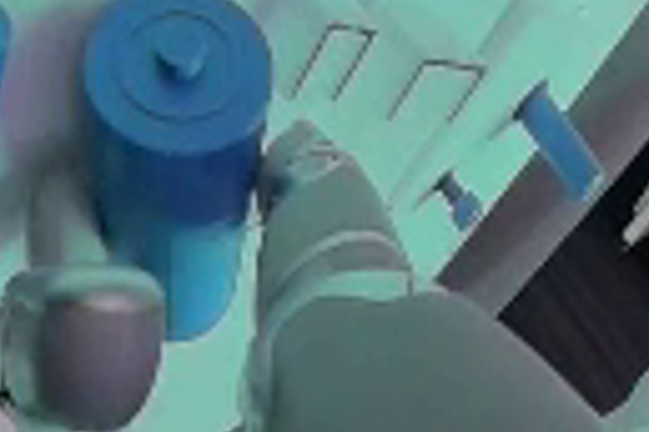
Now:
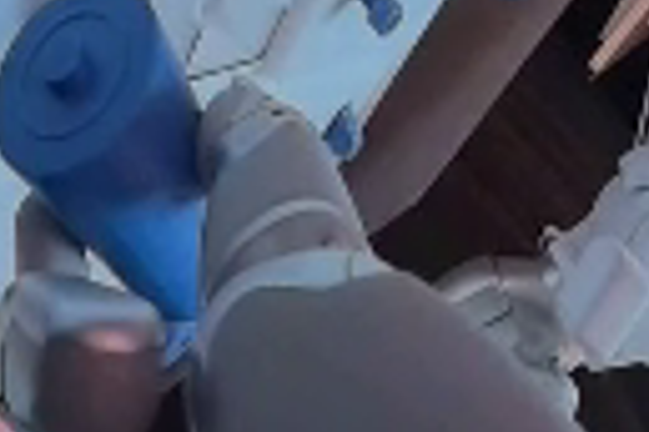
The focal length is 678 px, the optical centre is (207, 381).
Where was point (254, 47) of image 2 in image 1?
hidden
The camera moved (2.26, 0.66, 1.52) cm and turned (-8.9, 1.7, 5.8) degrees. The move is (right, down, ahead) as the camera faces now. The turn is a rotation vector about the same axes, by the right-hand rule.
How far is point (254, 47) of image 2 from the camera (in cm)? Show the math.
In image 1: hidden, so can't triangulate
Estimated depth ≈ 19.3 cm
